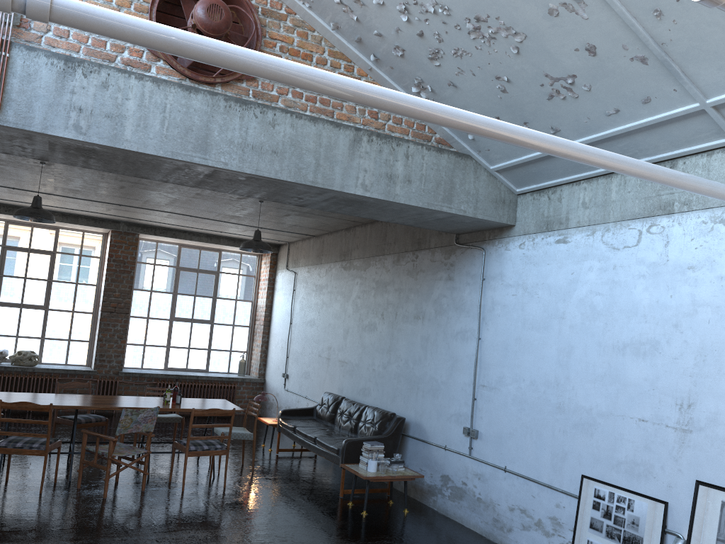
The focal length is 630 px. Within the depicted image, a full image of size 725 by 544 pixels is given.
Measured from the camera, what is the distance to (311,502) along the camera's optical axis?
7554mm

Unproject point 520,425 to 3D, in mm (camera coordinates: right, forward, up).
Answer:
(1645, 6555, -1600)

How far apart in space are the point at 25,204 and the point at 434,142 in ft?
28.7

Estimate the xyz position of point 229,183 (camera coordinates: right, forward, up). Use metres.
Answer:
(-1.32, 6.19, 0.87)

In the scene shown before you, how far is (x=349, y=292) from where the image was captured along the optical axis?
35.2ft

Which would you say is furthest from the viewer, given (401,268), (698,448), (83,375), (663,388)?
(83,375)

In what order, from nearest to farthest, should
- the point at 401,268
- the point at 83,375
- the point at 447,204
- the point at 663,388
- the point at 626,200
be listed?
the point at 663,388
the point at 626,200
the point at 447,204
the point at 401,268
the point at 83,375

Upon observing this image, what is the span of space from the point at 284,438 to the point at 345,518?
4.78m

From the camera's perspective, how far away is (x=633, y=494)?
5215 millimetres

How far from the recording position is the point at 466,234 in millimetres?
7845

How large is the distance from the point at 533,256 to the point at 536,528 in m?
2.74

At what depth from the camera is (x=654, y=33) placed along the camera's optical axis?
14.1ft

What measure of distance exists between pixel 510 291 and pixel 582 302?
3.52 feet

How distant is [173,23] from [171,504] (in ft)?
16.5

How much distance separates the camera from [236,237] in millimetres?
13873

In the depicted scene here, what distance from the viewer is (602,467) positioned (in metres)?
5.55

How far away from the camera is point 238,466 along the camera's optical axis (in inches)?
357

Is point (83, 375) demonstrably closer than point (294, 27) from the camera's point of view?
No

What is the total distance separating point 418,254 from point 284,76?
254 inches

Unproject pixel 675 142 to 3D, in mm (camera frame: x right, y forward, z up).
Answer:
(2551, 5124, 1054)

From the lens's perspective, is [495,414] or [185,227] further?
[185,227]

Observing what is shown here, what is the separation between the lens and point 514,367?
6.74 meters

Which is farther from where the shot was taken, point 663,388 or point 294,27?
point 294,27
